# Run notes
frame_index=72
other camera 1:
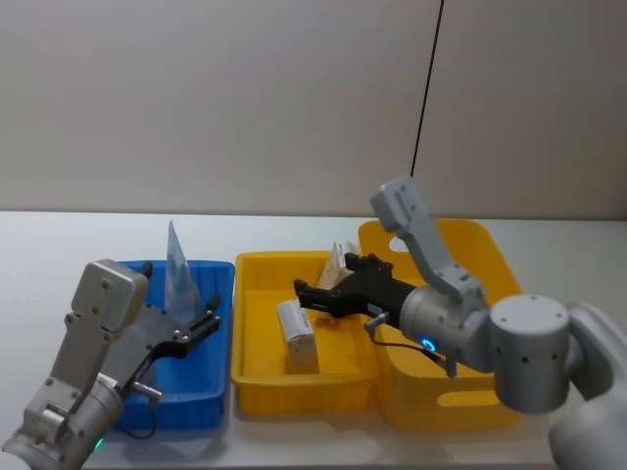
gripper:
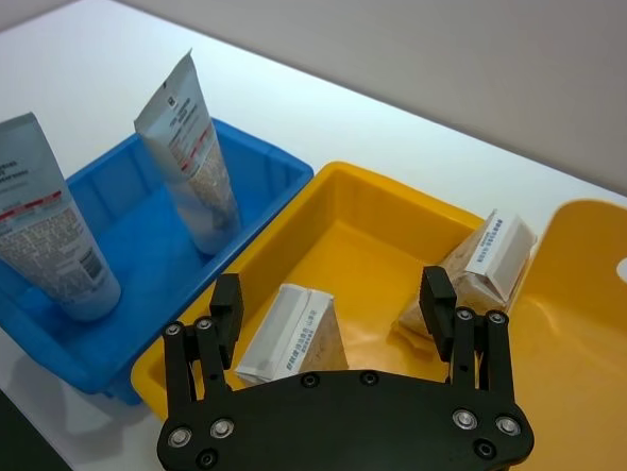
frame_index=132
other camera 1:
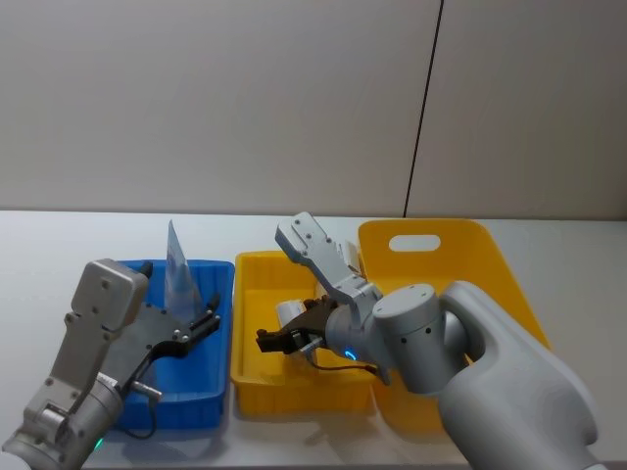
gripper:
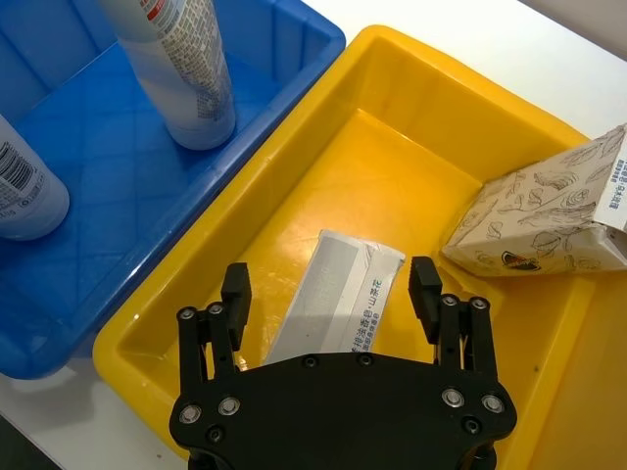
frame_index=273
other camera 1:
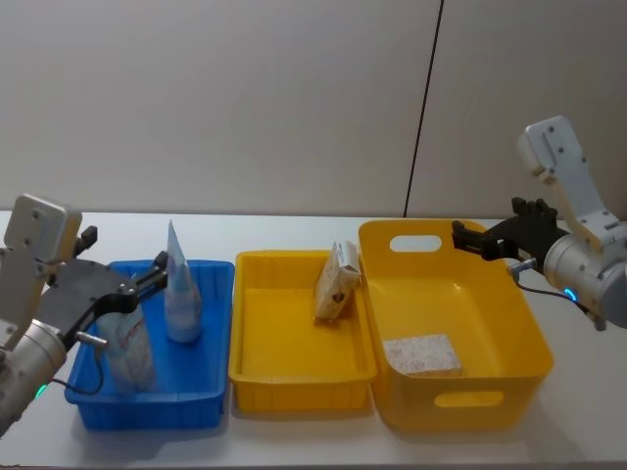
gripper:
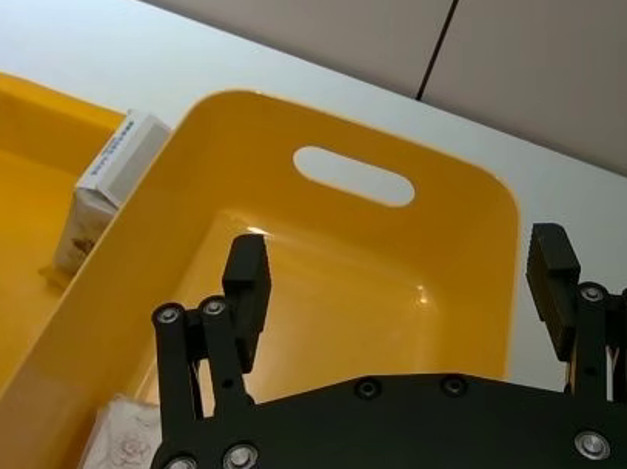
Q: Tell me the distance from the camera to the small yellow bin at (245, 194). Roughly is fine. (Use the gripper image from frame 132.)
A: 19 cm
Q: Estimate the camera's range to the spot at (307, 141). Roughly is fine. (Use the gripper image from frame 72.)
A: 51 cm
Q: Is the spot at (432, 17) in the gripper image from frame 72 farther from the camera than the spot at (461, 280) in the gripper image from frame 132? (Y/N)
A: Y
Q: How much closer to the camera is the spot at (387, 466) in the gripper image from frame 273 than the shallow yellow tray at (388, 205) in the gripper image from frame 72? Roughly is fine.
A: 25 cm
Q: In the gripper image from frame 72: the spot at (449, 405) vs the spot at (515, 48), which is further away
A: the spot at (515, 48)
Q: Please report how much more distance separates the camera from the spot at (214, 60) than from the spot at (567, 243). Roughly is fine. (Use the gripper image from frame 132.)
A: 3 cm
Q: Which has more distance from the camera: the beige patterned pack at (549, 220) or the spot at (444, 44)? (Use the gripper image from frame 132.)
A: the spot at (444, 44)
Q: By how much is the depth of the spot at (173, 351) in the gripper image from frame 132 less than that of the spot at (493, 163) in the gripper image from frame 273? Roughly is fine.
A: 34 cm
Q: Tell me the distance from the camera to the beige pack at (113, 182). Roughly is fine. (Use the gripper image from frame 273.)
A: 32 cm
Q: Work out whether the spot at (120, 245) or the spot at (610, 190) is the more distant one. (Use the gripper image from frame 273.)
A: the spot at (610, 190)
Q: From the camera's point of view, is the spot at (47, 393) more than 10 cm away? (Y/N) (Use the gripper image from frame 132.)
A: Y
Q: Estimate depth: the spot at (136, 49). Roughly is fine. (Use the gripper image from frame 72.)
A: 62 cm
